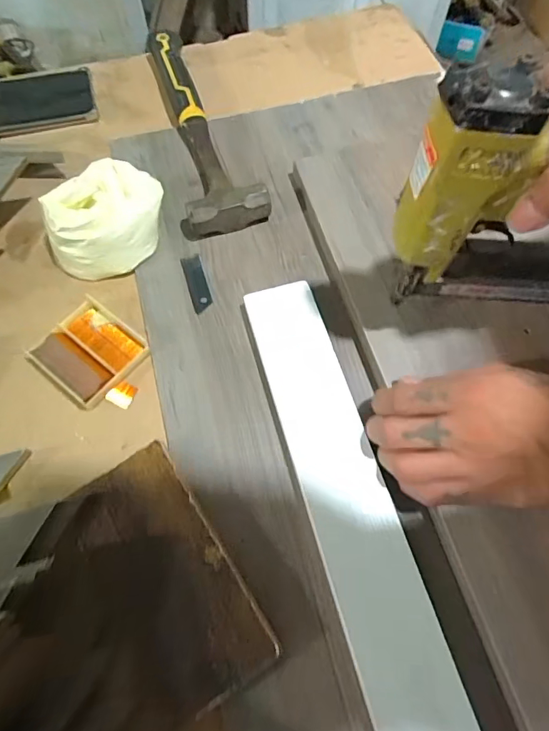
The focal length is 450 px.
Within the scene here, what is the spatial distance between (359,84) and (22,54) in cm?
151.0

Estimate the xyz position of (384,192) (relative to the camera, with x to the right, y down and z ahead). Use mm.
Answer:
(99, -155, 406)

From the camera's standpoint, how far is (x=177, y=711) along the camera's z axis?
0.252 m

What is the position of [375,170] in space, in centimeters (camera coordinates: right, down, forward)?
(9.5, -18.5, 42.7)

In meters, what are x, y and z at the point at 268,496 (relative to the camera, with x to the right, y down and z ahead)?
(-0.004, 0.090, 0.311)

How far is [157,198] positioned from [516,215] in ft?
0.923

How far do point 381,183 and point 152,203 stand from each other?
0.206 m

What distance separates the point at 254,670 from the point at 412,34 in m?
0.632

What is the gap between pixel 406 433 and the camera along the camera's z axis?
0.275 metres

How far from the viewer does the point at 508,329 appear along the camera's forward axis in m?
0.340

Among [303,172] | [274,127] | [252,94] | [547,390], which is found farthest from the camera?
[252,94]

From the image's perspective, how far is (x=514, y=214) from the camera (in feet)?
0.768

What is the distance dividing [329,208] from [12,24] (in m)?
1.759

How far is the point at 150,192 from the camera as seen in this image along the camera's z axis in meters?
0.387

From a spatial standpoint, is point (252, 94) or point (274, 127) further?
point (252, 94)

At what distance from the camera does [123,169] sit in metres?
0.382

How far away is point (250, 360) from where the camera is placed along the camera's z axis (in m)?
0.352

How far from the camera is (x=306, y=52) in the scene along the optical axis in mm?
522

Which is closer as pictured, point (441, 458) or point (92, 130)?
point (441, 458)

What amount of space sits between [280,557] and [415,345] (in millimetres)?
177

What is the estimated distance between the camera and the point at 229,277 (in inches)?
15.17

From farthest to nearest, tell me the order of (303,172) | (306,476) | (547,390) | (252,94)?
(252,94) > (303,172) > (306,476) > (547,390)
